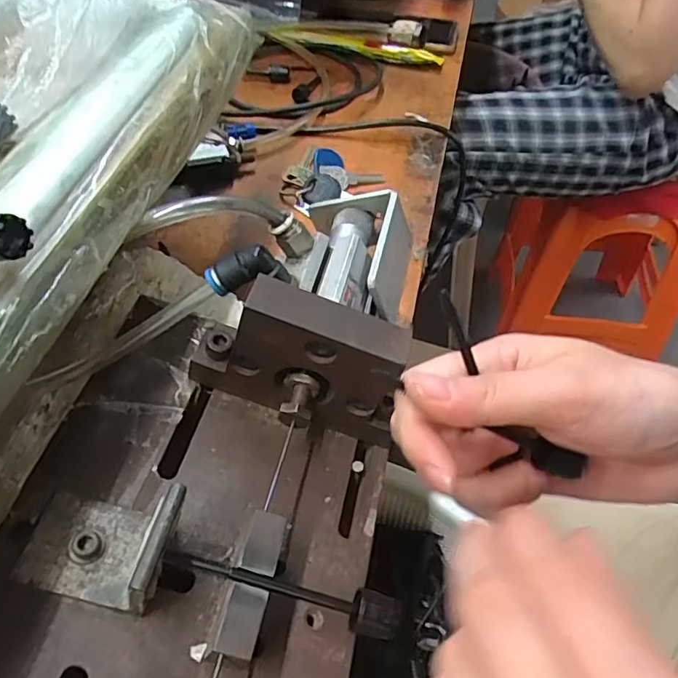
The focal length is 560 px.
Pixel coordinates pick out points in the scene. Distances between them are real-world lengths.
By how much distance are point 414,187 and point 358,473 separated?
269mm

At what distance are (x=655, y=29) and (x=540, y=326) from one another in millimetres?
601

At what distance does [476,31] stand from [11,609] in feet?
3.802

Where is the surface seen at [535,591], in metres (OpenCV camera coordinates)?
(0.047, 0.060, 0.131)

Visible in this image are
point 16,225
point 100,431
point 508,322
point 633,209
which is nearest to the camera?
point 16,225

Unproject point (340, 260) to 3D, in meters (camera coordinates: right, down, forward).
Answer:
(0.001, -0.037, 0.262)

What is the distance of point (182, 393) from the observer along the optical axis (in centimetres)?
26.8

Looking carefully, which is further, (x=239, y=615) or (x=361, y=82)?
(x=361, y=82)

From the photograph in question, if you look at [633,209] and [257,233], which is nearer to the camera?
[257,233]

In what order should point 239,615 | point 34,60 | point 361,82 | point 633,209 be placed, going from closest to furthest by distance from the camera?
point 239,615, point 34,60, point 361,82, point 633,209

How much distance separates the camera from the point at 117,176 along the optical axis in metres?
0.228

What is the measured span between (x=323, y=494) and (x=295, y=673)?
7.2cm

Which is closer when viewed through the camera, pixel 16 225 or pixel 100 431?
pixel 16 225

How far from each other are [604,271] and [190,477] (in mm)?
1409

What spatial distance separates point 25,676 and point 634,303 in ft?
4.964

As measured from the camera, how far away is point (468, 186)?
2.426 feet

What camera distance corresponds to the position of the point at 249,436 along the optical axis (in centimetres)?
26.7

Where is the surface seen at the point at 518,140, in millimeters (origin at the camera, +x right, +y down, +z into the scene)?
(229, -254, 702)

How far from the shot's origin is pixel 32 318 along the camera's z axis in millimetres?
188

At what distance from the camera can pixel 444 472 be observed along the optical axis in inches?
7.16

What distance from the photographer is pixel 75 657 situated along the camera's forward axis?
0.657 ft

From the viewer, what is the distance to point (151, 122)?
25.1 cm

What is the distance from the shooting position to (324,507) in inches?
10.14
